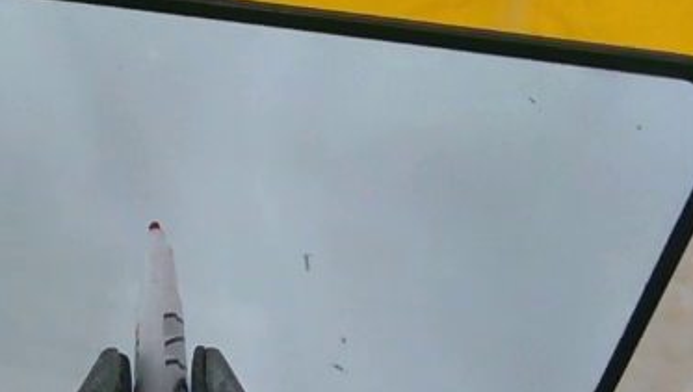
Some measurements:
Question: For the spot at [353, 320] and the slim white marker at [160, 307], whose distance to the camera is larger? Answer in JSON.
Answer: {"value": "spot at [353, 320]"}

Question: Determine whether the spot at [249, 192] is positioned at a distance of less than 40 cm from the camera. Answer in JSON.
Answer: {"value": true}

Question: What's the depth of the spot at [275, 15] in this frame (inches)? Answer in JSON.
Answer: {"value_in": 9.0}

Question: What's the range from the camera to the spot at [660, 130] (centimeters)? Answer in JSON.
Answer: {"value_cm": 23.8}

